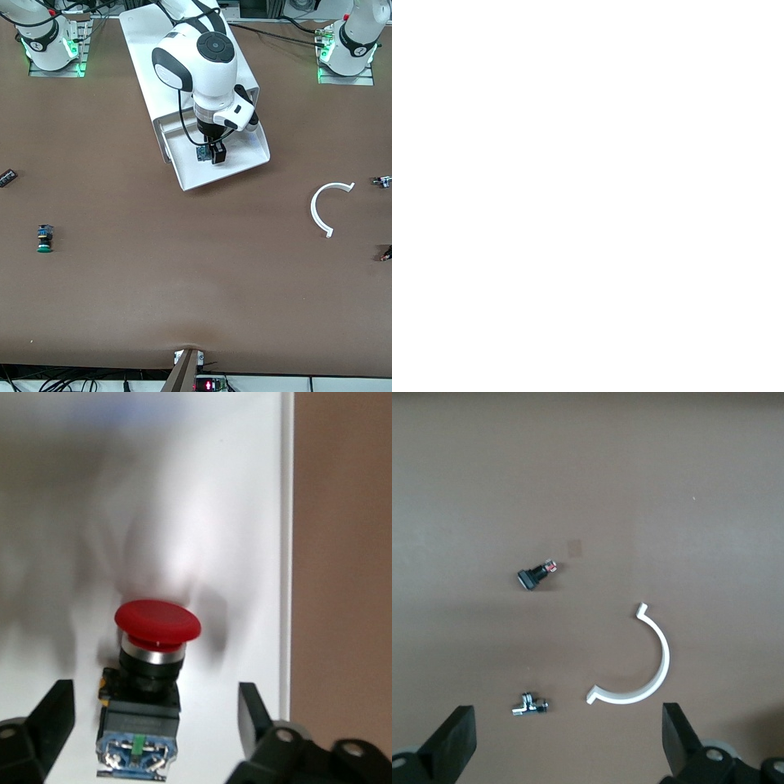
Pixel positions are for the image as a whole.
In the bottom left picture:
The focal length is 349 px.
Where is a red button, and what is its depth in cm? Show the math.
Location: (157, 622)
Edge pixels: (115, 617), (200, 633)
Span in pixels = √((200 - 115)² + (633 - 617)²) = 86 px
Physical span ≈ 3.8 cm
Distance = focal length × physical span / span in pixels = 349 × 3.8 / 86 = 15.4 cm
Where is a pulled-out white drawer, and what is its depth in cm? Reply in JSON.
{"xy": [25, 486], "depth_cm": 16.1}
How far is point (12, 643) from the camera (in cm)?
17.0
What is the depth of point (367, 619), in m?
0.31
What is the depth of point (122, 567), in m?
0.17
